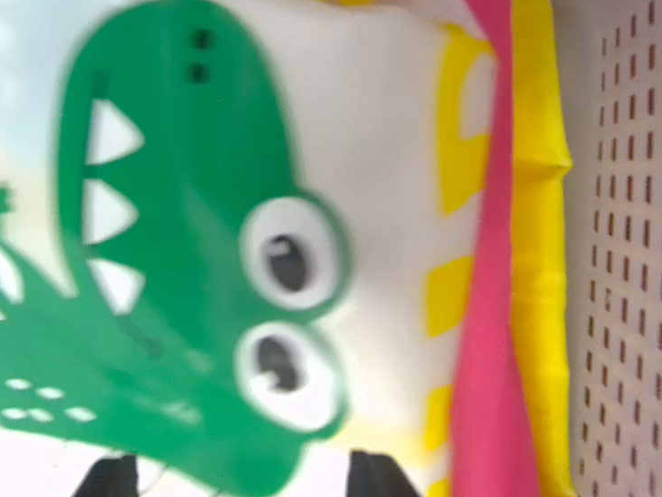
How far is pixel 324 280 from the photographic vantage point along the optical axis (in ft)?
0.438

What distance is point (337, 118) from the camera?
0.415 feet

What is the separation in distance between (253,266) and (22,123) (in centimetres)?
7.7

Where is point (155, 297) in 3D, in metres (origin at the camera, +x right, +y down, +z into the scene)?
(-0.043, 0.011, 0.147)

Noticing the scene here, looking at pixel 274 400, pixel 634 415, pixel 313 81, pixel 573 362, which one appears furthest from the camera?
pixel 573 362

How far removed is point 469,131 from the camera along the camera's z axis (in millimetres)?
139

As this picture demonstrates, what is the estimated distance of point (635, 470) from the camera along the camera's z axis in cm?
18.3

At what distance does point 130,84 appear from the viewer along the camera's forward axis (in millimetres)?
135

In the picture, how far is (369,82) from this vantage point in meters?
0.126

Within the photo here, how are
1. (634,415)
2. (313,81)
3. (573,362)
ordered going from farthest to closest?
(573,362), (634,415), (313,81)

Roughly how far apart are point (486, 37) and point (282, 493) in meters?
0.112

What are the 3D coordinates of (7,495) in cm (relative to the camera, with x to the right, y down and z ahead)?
(-10.7, 7.6, 19.5)

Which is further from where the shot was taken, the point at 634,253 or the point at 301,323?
the point at 634,253

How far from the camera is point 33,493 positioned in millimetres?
190

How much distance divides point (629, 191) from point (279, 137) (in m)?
0.116

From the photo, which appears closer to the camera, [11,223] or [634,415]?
[11,223]

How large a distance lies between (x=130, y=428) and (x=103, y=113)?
80mm

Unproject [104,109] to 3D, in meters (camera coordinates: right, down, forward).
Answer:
(-0.056, -0.032, 0.139)

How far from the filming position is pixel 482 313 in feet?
0.526

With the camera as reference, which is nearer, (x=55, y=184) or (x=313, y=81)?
(x=313, y=81)

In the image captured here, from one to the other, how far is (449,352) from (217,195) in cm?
6.0

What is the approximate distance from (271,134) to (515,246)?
0.109 meters

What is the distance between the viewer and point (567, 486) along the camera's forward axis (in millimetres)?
214
